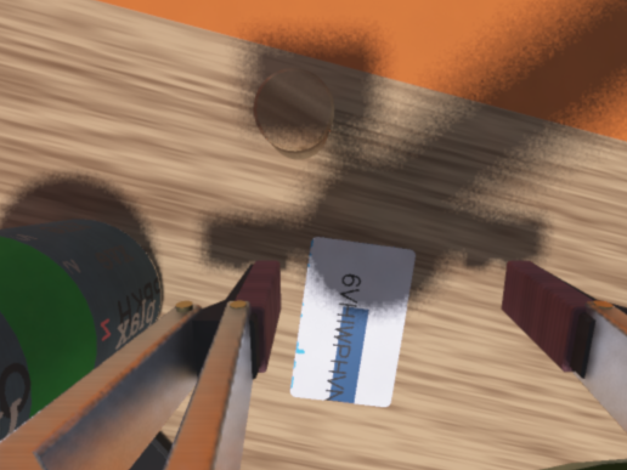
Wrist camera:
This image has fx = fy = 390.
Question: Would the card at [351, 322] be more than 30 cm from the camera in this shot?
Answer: nope

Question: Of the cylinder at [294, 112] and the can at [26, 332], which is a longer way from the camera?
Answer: The cylinder, by depth.

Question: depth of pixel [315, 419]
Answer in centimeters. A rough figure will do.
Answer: It's roughly 21 cm from the lens.

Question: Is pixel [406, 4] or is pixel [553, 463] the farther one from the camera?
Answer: Pixel [553, 463], I'd say.

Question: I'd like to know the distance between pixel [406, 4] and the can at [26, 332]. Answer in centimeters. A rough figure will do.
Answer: roughly 20 cm

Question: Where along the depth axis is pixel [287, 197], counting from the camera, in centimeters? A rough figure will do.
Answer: It's 19 cm away.

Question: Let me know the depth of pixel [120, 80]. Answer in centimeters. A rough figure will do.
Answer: Pixel [120, 80] sits about 19 cm away.

